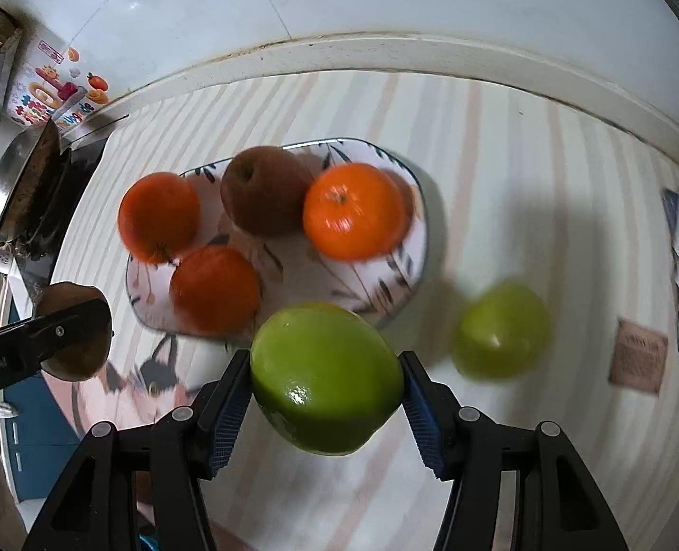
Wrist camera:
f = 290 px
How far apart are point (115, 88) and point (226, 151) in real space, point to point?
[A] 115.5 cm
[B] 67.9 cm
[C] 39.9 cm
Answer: [C] 39.9 cm
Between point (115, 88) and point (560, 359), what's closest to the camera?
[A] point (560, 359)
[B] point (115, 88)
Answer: [A] point (560, 359)
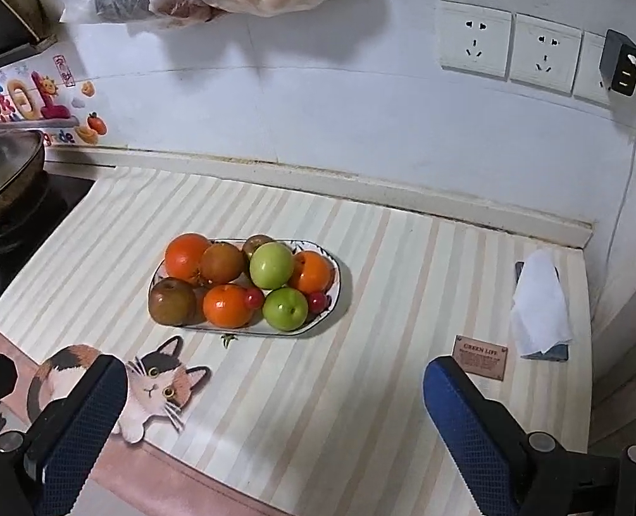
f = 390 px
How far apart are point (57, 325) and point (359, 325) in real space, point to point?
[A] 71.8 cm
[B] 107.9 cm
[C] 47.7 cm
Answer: [C] 47.7 cm
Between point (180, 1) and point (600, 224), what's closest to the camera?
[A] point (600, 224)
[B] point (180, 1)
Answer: [B] point (180, 1)
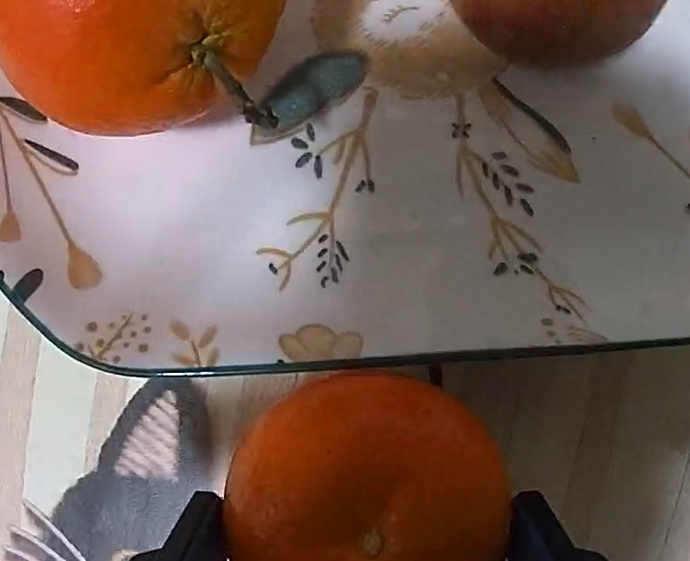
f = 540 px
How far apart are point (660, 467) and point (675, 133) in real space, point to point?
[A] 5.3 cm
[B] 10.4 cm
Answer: [B] 10.4 cm
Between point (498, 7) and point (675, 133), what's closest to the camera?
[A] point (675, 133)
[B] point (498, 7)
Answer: [B] point (498, 7)
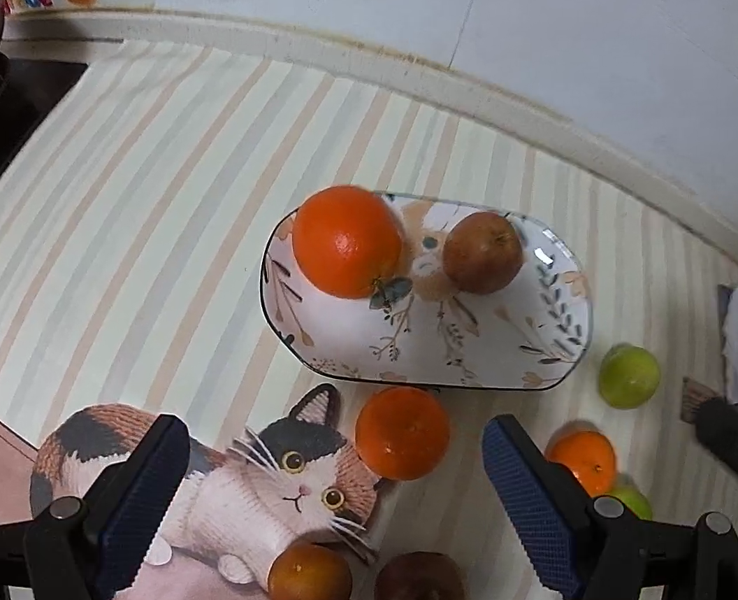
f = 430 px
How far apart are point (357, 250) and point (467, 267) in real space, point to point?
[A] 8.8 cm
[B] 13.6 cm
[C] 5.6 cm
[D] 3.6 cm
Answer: [A] 8.8 cm
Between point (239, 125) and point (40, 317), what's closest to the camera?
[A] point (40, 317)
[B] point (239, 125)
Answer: [A] point (40, 317)
